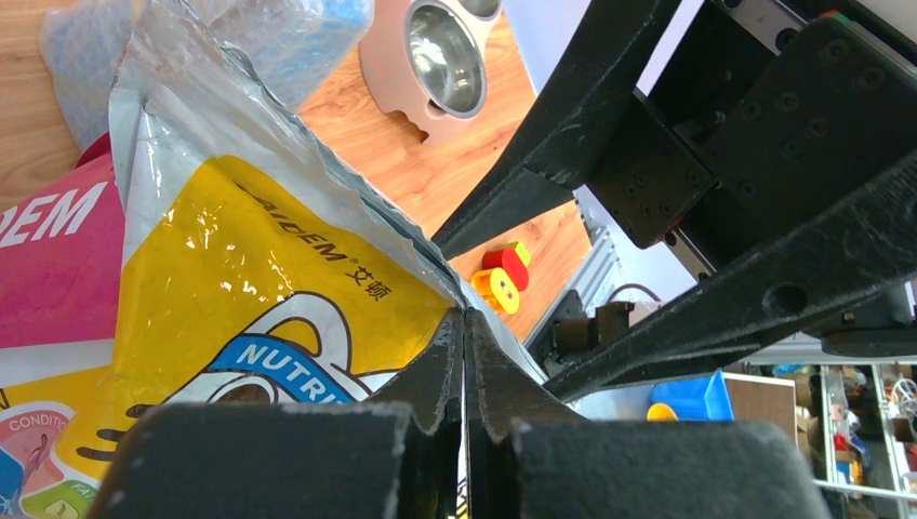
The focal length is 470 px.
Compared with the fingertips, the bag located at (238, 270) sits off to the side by 73 mm left.
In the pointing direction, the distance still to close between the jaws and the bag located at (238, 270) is 13 mm.
